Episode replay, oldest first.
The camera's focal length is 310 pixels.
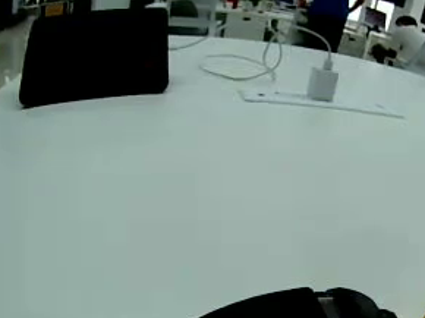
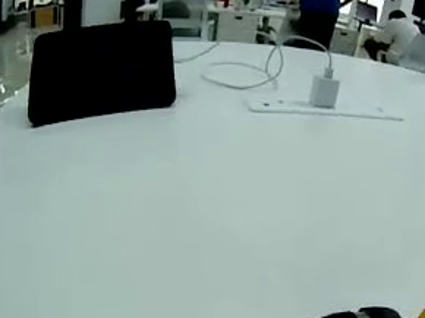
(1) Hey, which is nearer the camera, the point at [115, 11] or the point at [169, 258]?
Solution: The point at [169, 258].
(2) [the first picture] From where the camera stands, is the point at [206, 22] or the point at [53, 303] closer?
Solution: The point at [53, 303].
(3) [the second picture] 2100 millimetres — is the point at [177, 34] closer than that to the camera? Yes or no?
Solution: No.
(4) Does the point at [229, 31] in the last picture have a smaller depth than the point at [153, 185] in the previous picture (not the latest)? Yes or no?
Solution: No.
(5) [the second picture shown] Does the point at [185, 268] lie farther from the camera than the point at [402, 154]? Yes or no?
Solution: No.
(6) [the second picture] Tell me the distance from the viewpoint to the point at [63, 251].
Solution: 215 millimetres.
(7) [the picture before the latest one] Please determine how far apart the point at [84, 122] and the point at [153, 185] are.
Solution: 159 millimetres.
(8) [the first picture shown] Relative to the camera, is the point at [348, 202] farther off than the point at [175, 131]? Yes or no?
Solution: No.
